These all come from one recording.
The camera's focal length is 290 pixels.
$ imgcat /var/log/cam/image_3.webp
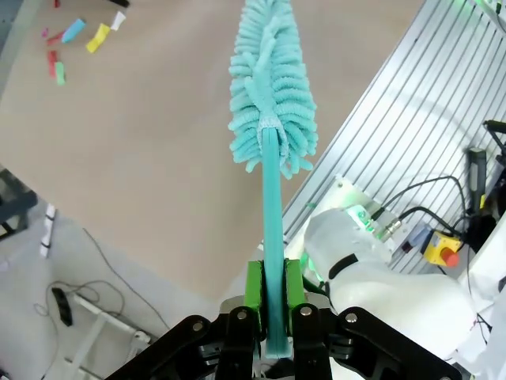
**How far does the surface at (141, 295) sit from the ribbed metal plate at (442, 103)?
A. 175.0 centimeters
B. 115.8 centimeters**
A

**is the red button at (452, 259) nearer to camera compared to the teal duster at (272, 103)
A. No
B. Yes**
A

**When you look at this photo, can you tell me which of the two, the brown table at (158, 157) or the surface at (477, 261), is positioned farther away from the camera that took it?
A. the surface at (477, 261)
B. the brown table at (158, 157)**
A

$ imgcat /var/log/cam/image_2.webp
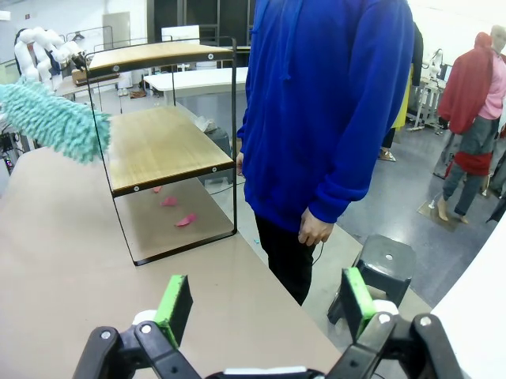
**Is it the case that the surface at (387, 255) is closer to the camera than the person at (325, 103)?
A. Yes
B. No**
B

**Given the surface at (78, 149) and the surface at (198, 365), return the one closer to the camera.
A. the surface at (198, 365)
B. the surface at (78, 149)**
A

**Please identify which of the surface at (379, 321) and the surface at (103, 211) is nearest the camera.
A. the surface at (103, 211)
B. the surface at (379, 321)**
B

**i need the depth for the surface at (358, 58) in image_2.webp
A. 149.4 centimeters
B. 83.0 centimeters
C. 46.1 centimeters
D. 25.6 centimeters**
C

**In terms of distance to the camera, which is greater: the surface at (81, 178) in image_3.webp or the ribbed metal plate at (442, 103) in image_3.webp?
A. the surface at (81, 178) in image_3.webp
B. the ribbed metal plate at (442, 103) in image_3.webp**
B

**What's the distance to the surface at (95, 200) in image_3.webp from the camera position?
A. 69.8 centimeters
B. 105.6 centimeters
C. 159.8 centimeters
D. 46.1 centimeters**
D

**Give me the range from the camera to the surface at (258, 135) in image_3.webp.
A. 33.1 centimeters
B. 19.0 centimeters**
B

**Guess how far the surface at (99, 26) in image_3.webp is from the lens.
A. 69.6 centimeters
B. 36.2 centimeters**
B

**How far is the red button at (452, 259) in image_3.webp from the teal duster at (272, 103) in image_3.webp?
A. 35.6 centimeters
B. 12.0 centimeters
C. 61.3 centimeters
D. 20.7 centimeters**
C

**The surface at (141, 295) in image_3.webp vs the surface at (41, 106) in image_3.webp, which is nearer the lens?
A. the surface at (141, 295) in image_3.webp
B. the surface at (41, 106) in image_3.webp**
B

